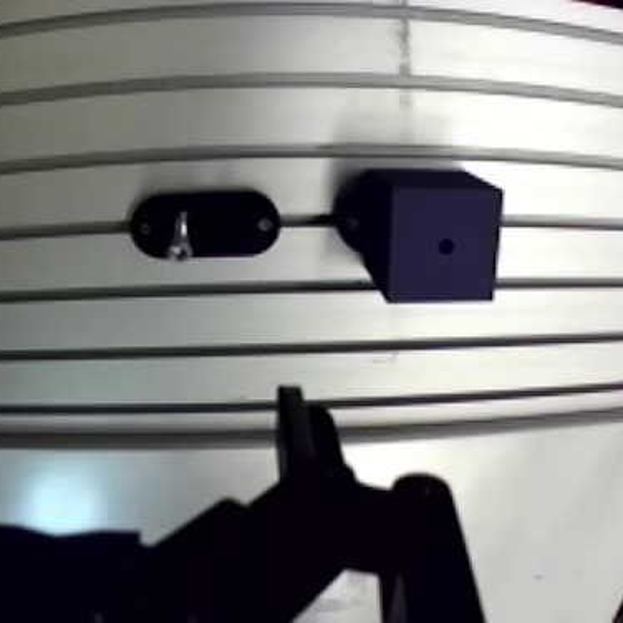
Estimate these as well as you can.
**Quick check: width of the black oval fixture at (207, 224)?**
About 4.6 centimetres, judging by the image.

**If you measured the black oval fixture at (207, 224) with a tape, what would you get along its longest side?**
I make the black oval fixture at (207, 224) about 10.3 centimetres.

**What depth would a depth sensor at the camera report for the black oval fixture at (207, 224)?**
43.1 centimetres or so.

